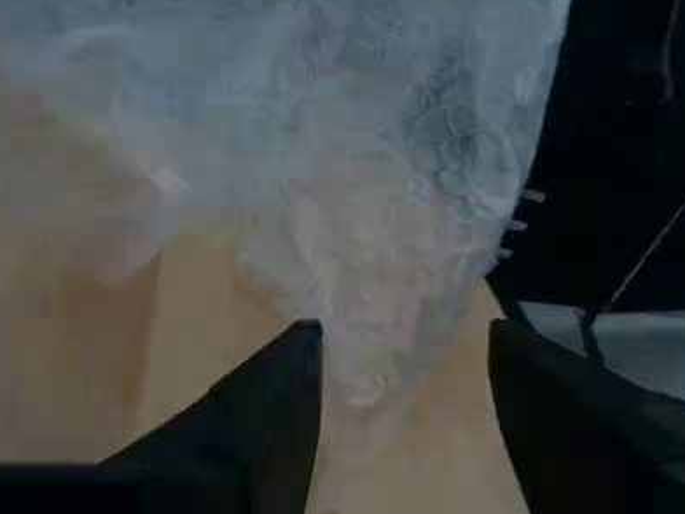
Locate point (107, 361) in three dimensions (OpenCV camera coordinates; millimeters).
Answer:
(-112, 49, 270)

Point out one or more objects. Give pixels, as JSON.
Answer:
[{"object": "wrap", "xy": [364, 189]}]

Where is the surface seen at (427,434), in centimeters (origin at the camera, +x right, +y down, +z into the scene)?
(4.5, 9.3, 29.9)

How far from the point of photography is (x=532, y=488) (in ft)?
0.285

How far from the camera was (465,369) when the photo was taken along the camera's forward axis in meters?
0.352

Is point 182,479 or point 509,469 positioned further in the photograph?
point 509,469

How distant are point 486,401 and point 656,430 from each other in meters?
0.284

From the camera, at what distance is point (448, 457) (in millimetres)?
292

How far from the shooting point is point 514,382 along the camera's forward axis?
91 millimetres

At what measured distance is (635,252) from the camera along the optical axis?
1798 mm

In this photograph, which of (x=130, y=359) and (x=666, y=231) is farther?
(x=666, y=231)

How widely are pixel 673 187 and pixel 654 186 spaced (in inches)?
3.17

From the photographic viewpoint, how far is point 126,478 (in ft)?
0.114

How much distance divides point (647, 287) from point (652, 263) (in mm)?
114

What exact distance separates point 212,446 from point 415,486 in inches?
9.16

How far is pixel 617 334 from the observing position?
1937mm

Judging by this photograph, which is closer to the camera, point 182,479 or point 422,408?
point 182,479

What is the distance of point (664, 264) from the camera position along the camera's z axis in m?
1.876
